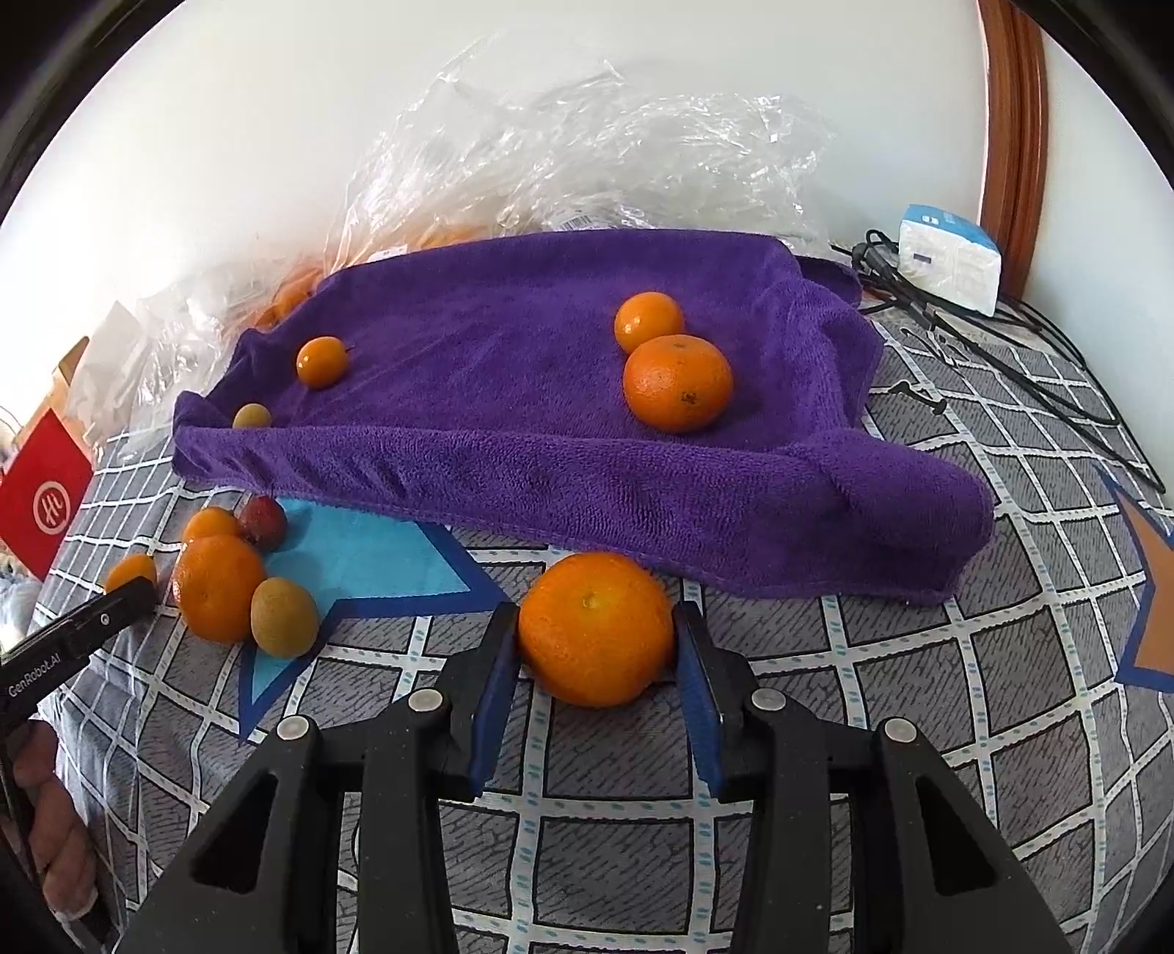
So which is further, the big orange seen at (593,621) or the red fruit?
red fruit

width of the big orange seen at (593,621) in centimeters? Number only.
3.7

Could you estimate how far the purple towel is from the camera in centimeters? Number only.
19.6

